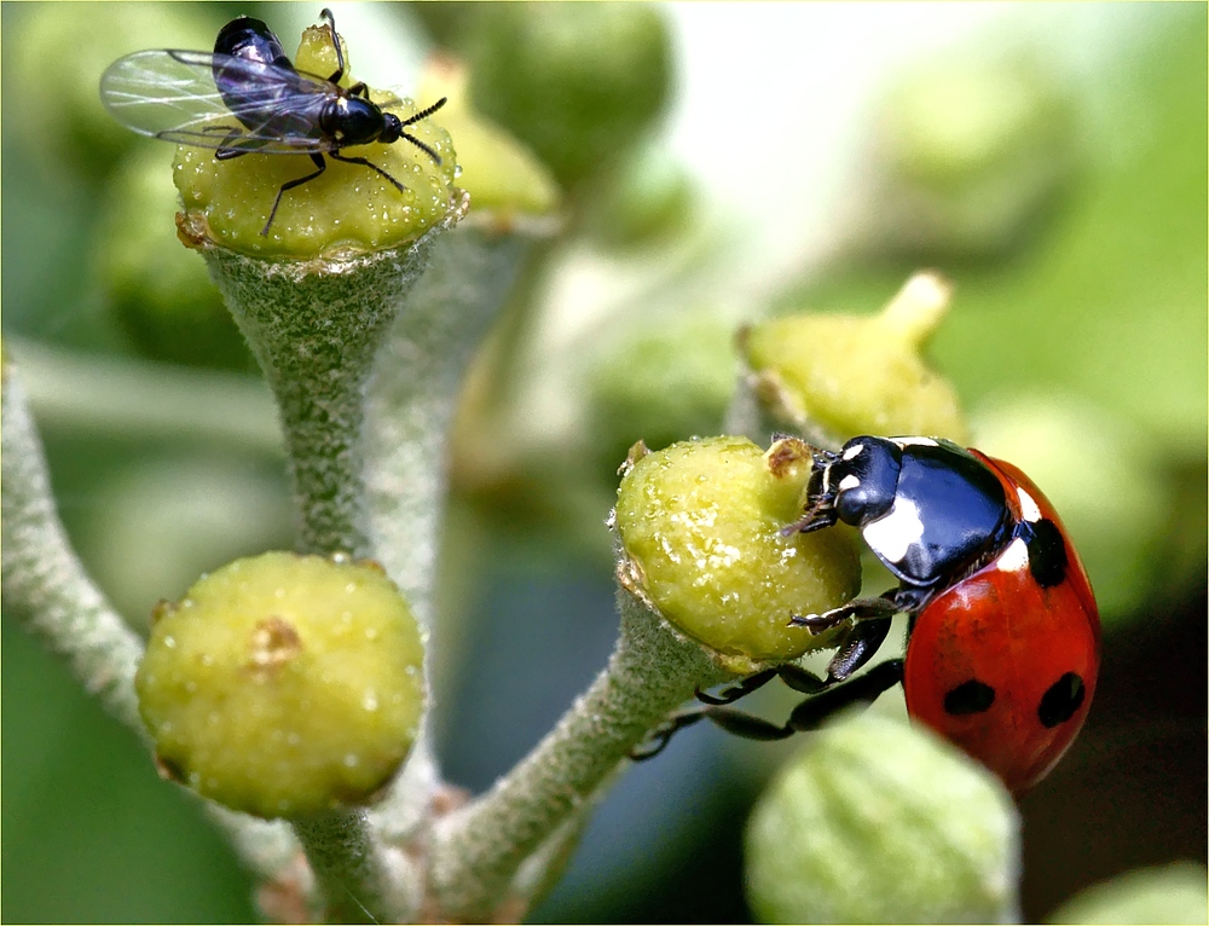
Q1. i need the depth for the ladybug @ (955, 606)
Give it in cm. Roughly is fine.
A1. 4 cm

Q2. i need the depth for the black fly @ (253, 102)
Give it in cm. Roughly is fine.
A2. 4 cm

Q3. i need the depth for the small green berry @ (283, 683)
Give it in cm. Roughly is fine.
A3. 3 cm

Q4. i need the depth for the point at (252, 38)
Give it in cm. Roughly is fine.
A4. 4 cm

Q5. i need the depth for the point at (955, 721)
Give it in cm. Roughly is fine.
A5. 4 cm

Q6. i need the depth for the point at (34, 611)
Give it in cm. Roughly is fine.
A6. 4 cm

